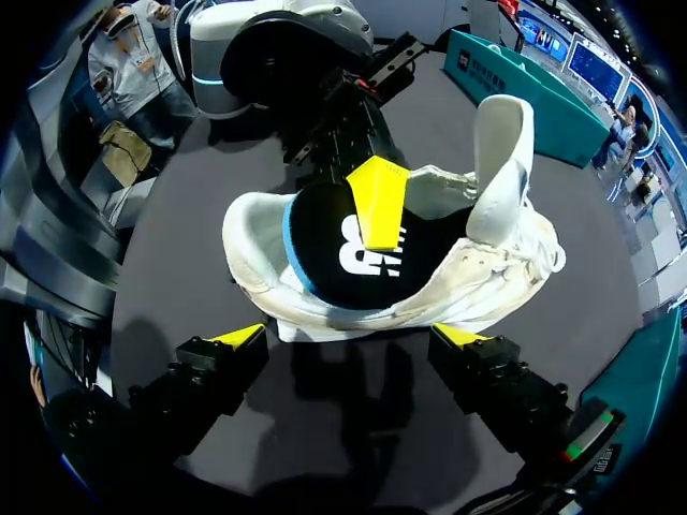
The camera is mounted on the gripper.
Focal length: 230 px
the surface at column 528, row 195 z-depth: 249 mm
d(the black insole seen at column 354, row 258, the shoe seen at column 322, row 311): 31 mm
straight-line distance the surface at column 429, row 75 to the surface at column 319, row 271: 590 mm
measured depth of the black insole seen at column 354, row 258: 102 mm
